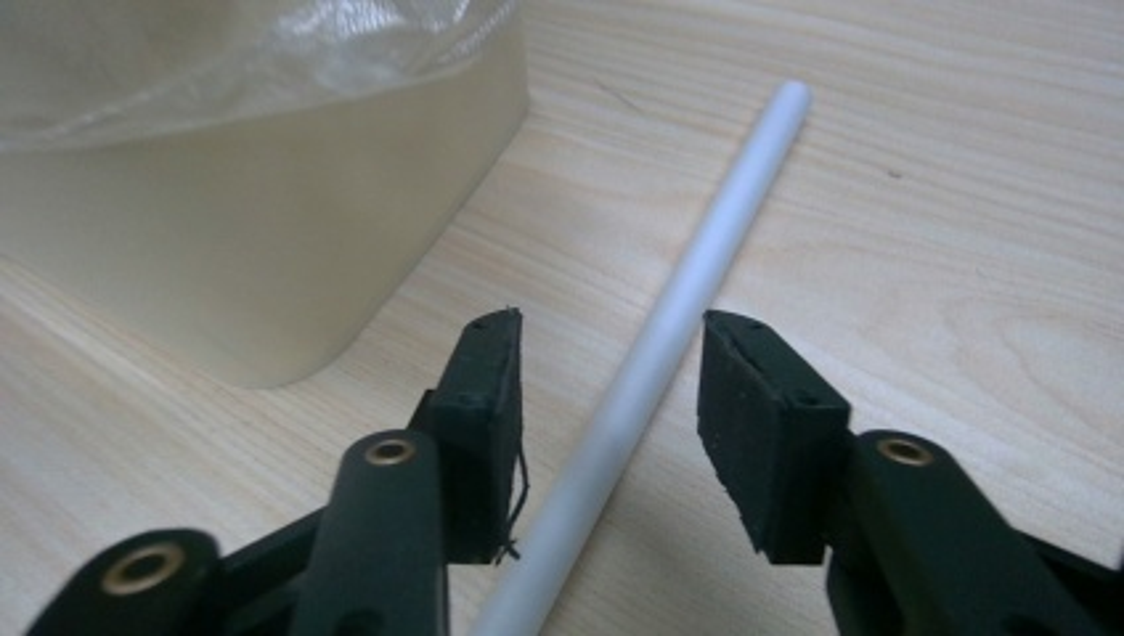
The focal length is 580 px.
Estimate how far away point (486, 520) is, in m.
0.076
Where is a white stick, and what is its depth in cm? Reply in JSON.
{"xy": [518, 608], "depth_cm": 11.4}
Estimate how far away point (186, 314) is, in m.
0.118
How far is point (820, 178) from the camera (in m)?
0.173
